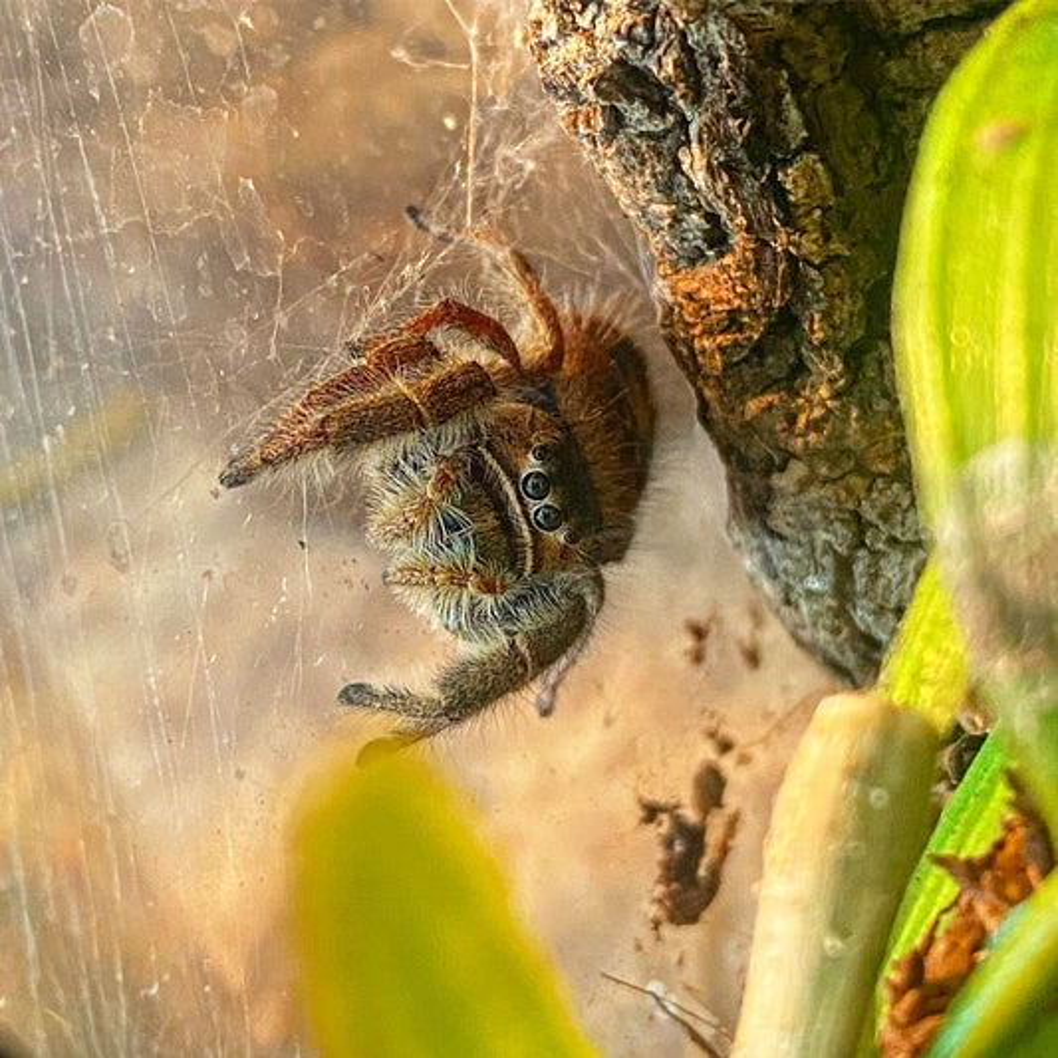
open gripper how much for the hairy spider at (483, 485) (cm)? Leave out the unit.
1.5
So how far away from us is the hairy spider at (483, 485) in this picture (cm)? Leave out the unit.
6.5
